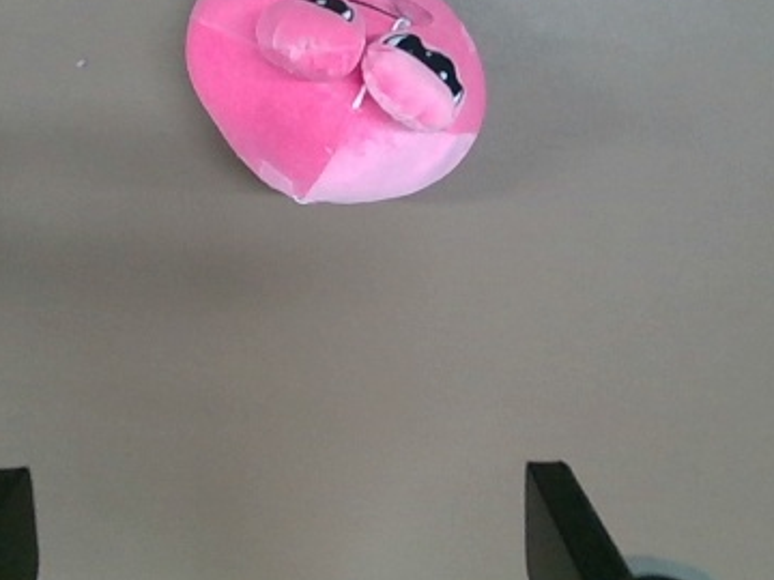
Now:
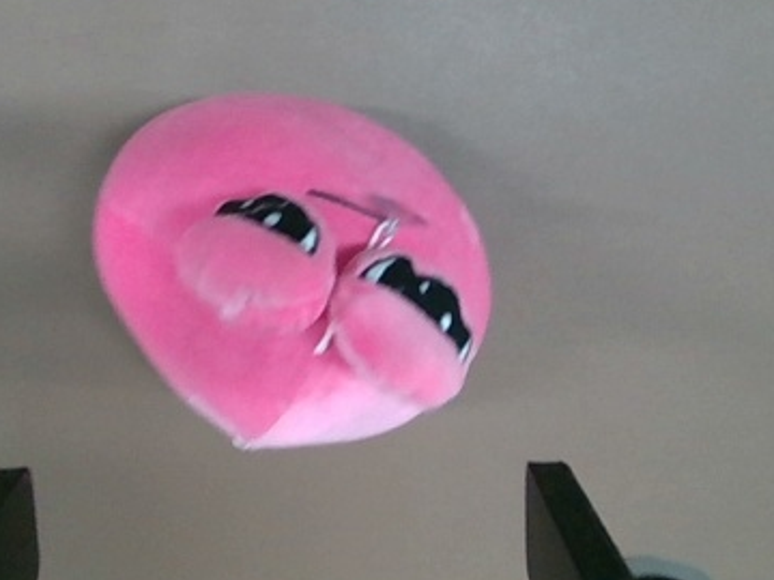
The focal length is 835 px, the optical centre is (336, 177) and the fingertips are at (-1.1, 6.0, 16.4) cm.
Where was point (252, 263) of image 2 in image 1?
[308, 21]
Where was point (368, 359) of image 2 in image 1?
[388, 94]
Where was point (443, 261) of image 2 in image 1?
[446, 49]
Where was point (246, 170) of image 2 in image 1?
out of view
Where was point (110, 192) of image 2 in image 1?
[198, 13]
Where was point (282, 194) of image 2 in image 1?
out of view
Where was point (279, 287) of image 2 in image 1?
[327, 37]
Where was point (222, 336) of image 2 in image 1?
[284, 100]
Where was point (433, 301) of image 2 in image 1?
[434, 62]
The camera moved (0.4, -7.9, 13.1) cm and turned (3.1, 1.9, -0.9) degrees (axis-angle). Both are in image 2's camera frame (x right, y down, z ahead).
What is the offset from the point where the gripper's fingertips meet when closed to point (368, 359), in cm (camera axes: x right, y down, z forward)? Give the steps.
Match in image 1: (388, 94)
Lens distortion: small
Corrected for the turn = (388, 94) rotated by (-3.1, -1.9, 0.9) degrees = (361, 140)
Disparity in y = 140 - 359 = -219 px
Pixels from centre = 140 - 177 = -37 px
Depth = (focal length * move down - pixels from centre * move ahead) / disparity = (835 * (-7.9) - (-37) * 13.1) / (-219) = (-6596.5 - (-484.7)) / (-219) = -6111.8 / (-219) = 27.9 cm
Right of the camera = (x - centre x) * depth / focal length = (368 - 336) * 27.9 / 835 = 1.1 cm
Down from the camera = (y - centre y) * depth / focal length = (359 - 177) * 27.9 / 835 = 6.1 cm
Offset = (right, down, depth) - fingertips = (1.1, 6.1, 27.9) - (-1.1, 6.0, 16.4) = (2.2, 0.1, 11.5) cm
Between the fingers? no
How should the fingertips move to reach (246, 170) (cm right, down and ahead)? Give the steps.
Match in image 1: out of view, so can't triangulate
Depth by eye: about 32.6 cm
Right of the camera = (x - centre x) * depth / focal length = (246 - 336) * 32.6 / 835 = -3.5 cm
Down from the camera = (y - centre y) * depth / focal length = (170 - 177) * 32.6 / 835 = -0.3 cm
Offset = (right, down, depth) - fingertips = (-3.5, -0.3, 32.6) - (-1.1, 6.0, 16.4) = (-2.4, -6.3, 16.2) cm
Between the fingers? no
